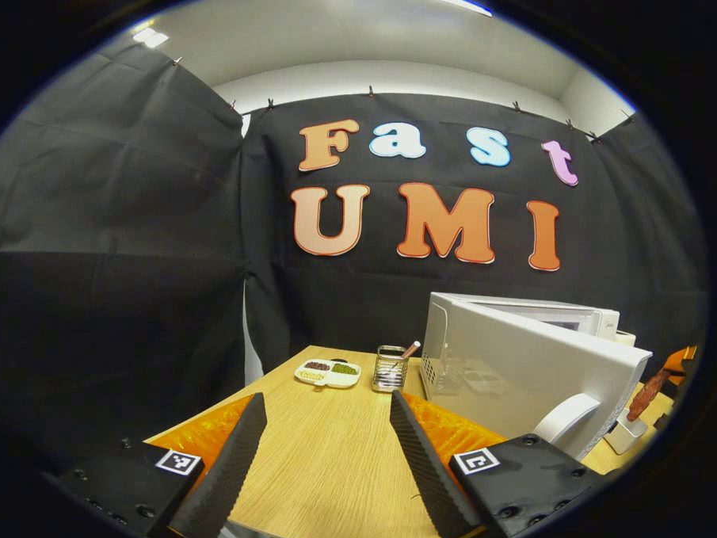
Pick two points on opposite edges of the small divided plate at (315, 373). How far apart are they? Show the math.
True span ≈ 15.7 cm
Edges: (296, 369), (359, 377)
Span in the image = √((359 − 296)² + (377 − 369)²) = 64 px
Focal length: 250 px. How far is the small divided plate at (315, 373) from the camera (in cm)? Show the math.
Depth = focal length × true span ÷ span in the image = 250 × 15.7 ÷ 64 = 61.3 cm
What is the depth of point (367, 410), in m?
0.44
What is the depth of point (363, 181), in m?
0.88
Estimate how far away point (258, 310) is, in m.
1.03
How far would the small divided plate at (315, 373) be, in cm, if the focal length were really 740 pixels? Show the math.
Depth = focal length × true span ÷ span in the image = 740 × 15.7 ÷ 64 = 181.5 cm
